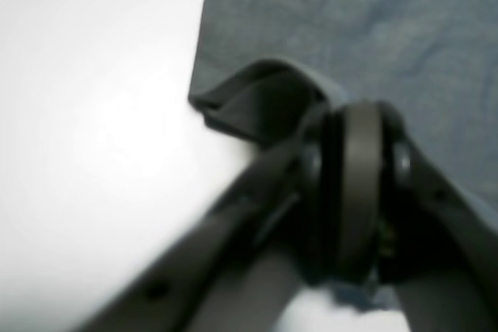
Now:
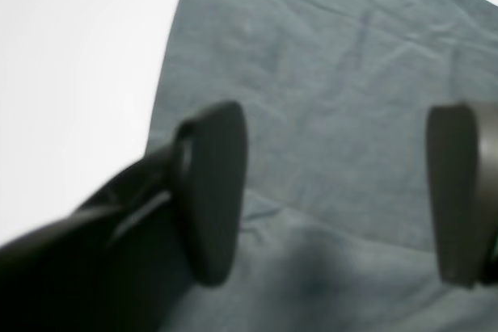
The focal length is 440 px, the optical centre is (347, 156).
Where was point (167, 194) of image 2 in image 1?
on the gripper
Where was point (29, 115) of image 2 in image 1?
out of view
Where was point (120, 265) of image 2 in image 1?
on the gripper
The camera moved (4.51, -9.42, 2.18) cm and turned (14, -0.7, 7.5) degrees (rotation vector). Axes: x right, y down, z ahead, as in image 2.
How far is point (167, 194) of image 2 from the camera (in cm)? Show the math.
In image 1: it moves with the camera, so can't triangulate
Depth ≈ 8.5 cm
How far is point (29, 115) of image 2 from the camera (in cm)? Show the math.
In image 1: out of view, so can't triangulate
Depth ≈ 18.9 cm
